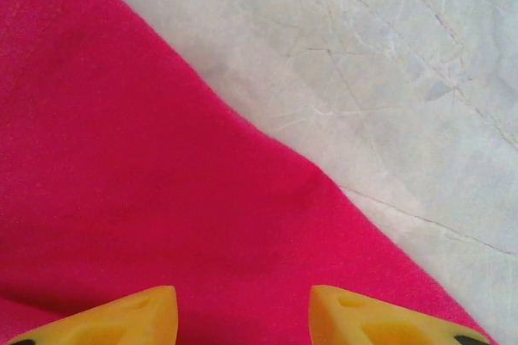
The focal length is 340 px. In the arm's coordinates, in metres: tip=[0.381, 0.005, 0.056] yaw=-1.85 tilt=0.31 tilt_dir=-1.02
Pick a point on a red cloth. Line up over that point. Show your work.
Red cloth: pixel (120, 182)
Spot straight below the gripper: (222, 247)
Error right in the picture ≈ -0.034 m
Error up in the picture ≈ 0.027 m
Picture right, in the arm's axes = (cos(yaw), sin(yaw)) = (cos(-1.85), sin(-1.85)) = (-0.276, -0.961)
Picture up, in the arm's axes = (-sin(yaw), cos(yaw)) = (0.961, -0.276)
Move = error right * picture right + error up * picture up = -0.034 * (-0.276, -0.961) + 0.027 * (0.961, -0.276) = (0.035, 0.025) m
Target = tip + move = (0.381, 0.005) + (0.035, 0.025) = (0.416, 0.030) m
Distance to move = sqrt(0.035^2 + 0.025^2) = 0.043 m
Lined up before the move (within 0.02 m)? 0.043 >= 0.02, so no
